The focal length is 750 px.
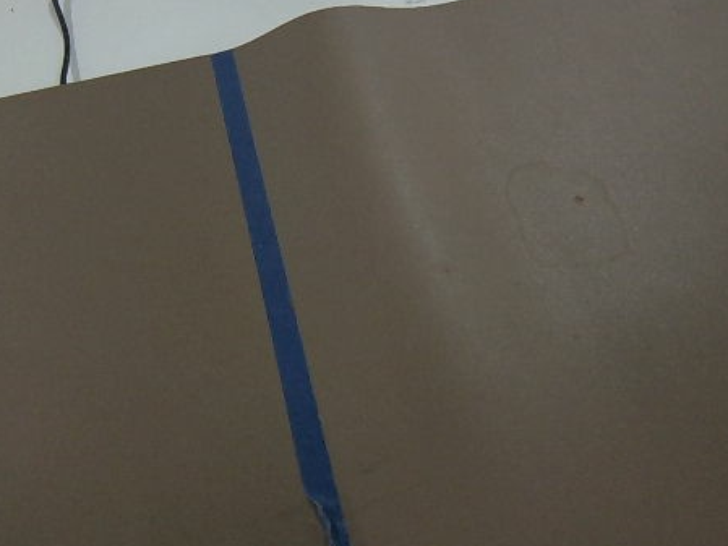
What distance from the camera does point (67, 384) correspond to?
0.856 ft

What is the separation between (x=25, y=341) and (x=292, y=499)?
113 mm

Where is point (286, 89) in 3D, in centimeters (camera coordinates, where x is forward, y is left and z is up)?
(31.8, 3.3, 7.8)

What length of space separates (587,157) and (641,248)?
0.044 meters

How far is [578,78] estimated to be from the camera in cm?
31.7

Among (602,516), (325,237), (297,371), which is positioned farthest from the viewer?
(325,237)

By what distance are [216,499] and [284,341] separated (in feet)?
0.186

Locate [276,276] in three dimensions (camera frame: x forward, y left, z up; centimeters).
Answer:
(27.8, 3.2, -0.1)

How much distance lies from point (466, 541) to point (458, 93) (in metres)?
0.178

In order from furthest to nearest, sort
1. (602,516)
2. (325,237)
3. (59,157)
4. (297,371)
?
(59,157) > (325,237) > (297,371) > (602,516)

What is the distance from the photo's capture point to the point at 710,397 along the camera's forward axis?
0.251 meters

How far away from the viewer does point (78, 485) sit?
245 mm

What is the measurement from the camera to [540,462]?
244 mm

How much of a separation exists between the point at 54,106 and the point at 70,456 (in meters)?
0.153

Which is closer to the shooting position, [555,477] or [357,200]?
[555,477]

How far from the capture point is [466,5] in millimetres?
339

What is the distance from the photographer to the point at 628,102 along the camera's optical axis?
12.22 inches

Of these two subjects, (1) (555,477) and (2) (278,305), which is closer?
(1) (555,477)

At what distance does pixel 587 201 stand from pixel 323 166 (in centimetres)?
10.3

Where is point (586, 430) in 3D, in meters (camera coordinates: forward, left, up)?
(0.248, -0.072, -0.051)

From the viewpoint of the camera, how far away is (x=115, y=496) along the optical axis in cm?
24.3

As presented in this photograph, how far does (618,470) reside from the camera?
0.793ft

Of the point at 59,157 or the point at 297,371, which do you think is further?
the point at 59,157
